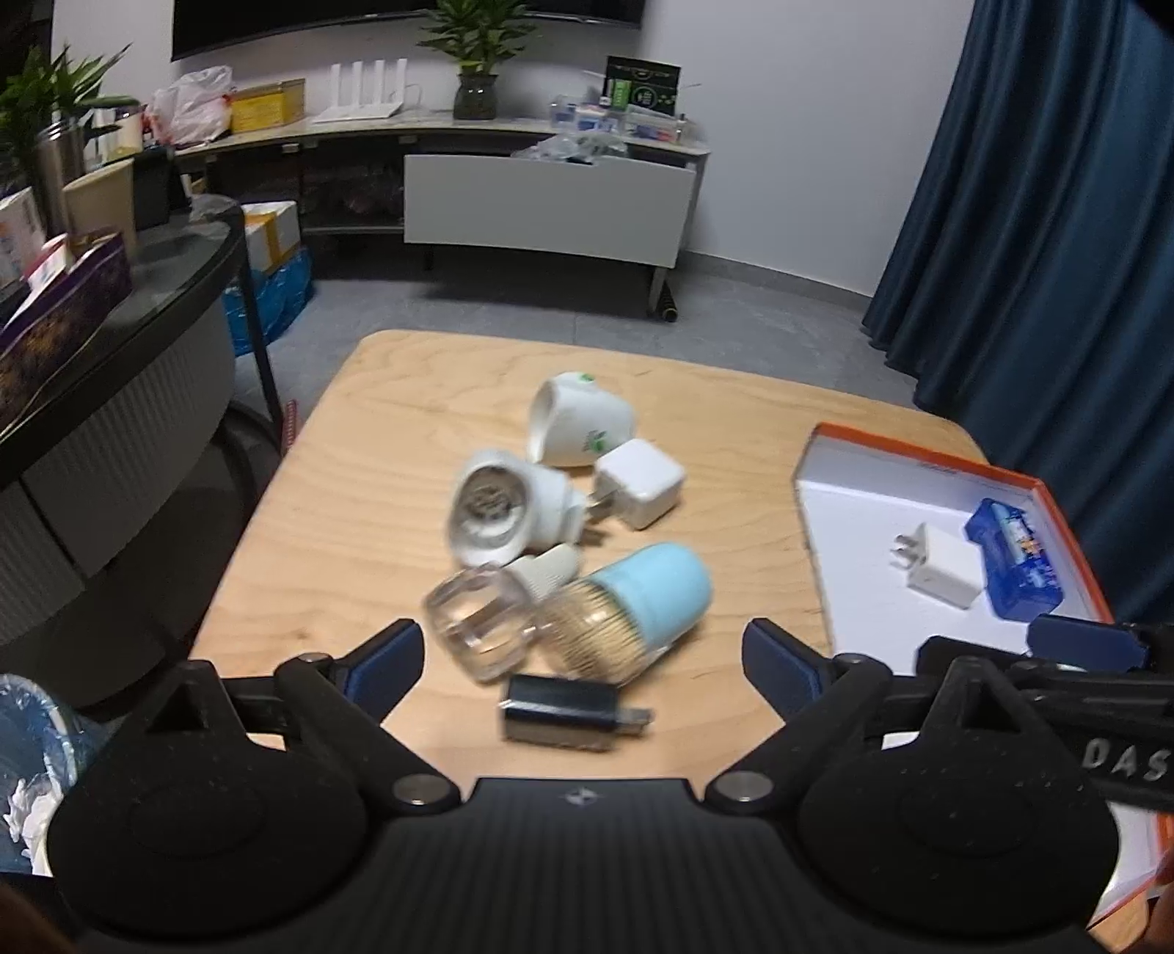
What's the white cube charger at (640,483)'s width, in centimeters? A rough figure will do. About 5 centimeters
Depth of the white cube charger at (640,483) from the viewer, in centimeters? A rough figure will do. About 30 centimeters
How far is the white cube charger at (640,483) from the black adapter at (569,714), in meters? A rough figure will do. About 0.14 meters
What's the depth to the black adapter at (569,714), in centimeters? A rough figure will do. About 19 centimeters
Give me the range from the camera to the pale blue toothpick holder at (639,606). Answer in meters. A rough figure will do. About 0.22 meters
